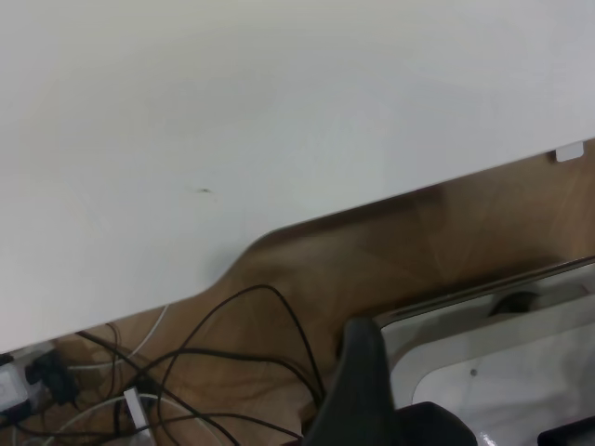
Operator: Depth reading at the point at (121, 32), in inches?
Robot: I'd say 13.0 inches.
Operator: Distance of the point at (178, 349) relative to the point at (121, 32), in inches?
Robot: Straight line: 8.2 inches.
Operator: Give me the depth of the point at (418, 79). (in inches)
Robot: 13.7 inches from the camera.
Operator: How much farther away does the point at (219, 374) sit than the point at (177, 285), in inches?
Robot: The gap is 3.2 inches.
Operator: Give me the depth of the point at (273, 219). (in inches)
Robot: It's 13.0 inches away.
